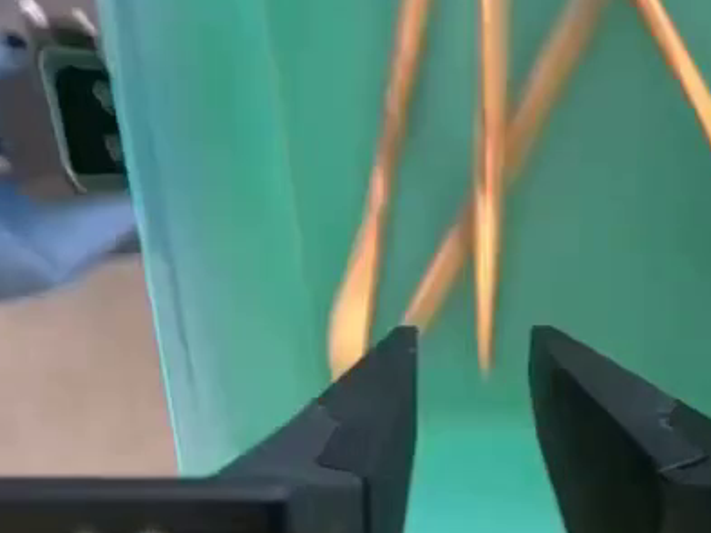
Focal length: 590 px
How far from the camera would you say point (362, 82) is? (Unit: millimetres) Depth: 200 mm.
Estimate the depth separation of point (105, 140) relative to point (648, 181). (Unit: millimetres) It's 38 mm deeper.
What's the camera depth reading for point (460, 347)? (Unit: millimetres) It's roughly 195 mm from the lens.
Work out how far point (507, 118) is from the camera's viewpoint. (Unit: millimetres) 179 mm, roughly.
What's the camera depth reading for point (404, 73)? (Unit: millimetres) It's 193 mm away.
